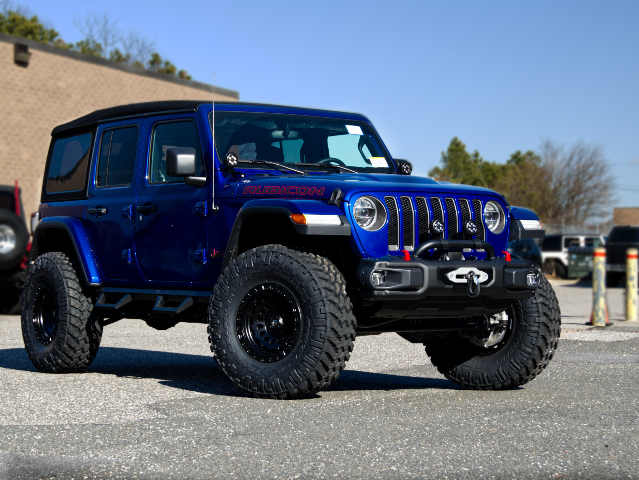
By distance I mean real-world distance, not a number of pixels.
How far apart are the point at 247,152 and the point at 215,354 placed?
167 centimetres

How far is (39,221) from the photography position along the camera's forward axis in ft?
27.9

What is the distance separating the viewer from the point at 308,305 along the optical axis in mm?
5739

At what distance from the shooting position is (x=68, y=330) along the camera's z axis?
7.65 meters

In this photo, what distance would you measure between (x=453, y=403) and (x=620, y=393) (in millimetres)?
1426

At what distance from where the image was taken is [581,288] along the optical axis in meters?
26.3

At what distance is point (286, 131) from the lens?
728 centimetres

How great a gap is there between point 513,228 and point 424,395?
1.44 meters

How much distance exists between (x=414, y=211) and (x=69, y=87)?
923 inches

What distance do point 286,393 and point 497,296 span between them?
1584mm

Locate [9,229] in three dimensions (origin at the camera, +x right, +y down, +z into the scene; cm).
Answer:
(-490, -16, 1389)

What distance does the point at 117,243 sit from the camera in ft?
24.7

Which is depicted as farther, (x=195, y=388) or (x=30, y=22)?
(x=30, y=22)

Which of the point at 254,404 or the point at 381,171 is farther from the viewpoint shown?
the point at 381,171

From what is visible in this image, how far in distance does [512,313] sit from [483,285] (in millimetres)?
863

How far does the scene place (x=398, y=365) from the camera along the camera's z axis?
831cm

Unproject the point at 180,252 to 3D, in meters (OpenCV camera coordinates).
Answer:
(-1.10, 0.10, 6.93)

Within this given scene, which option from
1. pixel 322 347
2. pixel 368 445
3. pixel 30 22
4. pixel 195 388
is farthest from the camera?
pixel 30 22

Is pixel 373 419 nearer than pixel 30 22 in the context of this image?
Yes

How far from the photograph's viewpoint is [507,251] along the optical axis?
651cm

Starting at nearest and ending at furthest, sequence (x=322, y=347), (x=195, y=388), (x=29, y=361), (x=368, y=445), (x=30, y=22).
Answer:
(x=368, y=445) → (x=322, y=347) → (x=195, y=388) → (x=29, y=361) → (x=30, y=22)

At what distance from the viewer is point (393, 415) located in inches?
215

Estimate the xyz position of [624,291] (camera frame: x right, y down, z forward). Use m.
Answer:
(8.49, 1.43, 24.31)
